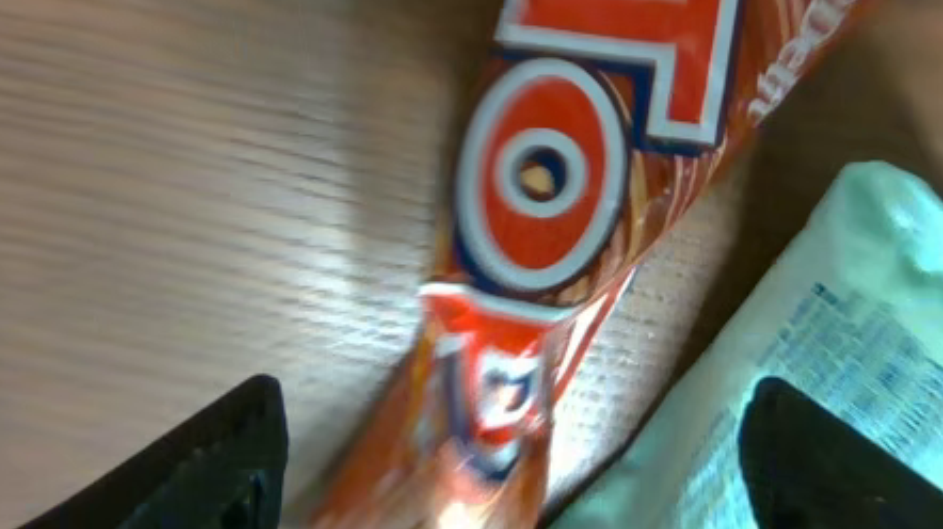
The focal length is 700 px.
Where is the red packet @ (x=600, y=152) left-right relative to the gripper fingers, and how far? Right 0.014 metres.
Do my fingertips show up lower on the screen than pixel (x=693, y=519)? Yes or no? No.
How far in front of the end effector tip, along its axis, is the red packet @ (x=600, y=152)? Around 0.017 metres.
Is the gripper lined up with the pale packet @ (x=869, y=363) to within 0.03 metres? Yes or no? No.
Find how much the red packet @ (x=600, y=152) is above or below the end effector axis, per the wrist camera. Up 0.032 metres.
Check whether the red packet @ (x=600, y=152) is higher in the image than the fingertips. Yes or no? Yes.
